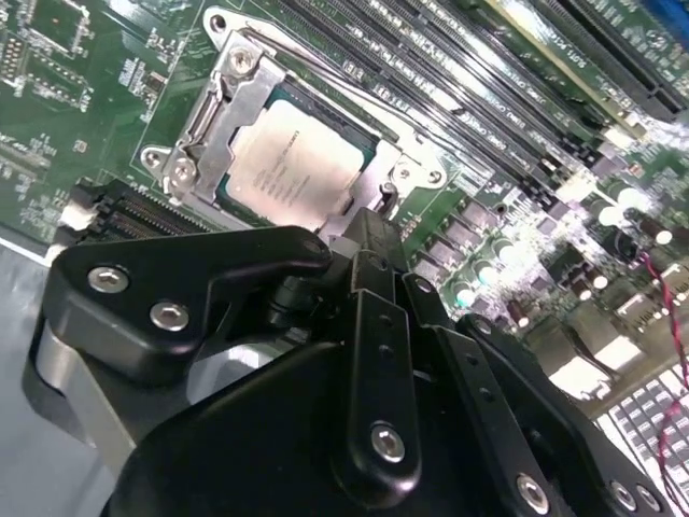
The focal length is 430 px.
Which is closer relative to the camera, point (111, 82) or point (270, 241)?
point (270, 241)

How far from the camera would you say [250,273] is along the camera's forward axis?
0.10 metres

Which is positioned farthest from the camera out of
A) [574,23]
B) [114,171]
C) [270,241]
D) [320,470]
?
[114,171]

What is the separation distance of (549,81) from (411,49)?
0.166 feet

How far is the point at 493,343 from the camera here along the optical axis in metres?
0.12

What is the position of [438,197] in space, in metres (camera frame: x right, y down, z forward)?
(0.039, -0.023, 0.173)

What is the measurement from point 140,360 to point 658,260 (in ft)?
0.65

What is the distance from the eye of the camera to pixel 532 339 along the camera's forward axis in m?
0.20

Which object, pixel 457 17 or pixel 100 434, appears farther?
pixel 457 17

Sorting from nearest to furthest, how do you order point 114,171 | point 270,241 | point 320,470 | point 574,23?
point 320,470 → point 270,241 → point 574,23 → point 114,171

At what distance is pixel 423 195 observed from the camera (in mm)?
173

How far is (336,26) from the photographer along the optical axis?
0.14 meters

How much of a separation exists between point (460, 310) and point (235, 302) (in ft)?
0.43

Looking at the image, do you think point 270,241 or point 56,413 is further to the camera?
point 270,241

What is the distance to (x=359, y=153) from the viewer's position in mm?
156

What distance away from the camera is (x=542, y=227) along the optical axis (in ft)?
0.59

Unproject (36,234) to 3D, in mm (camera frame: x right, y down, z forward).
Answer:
(-132, -9, 182)

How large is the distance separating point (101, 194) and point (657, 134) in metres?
0.21

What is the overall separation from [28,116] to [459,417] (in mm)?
179

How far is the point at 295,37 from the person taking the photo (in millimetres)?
143

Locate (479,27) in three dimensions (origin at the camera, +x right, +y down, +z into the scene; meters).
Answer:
(0.046, -0.076, 0.141)

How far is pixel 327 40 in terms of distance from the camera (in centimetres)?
14.3

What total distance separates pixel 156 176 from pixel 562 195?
155 mm
